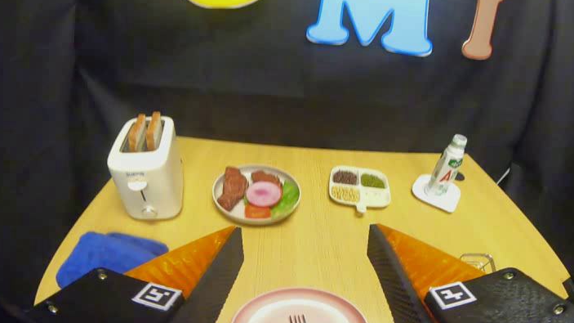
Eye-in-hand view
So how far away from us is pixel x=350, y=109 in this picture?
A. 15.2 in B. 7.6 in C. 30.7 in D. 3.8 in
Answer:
C
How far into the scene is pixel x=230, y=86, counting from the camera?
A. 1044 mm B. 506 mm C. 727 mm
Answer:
C
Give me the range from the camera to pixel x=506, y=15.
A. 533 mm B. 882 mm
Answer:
A
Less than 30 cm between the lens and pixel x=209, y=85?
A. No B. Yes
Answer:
A
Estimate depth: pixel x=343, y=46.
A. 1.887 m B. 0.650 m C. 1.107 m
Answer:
B
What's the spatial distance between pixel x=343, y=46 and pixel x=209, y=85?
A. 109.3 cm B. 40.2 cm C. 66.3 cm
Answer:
B
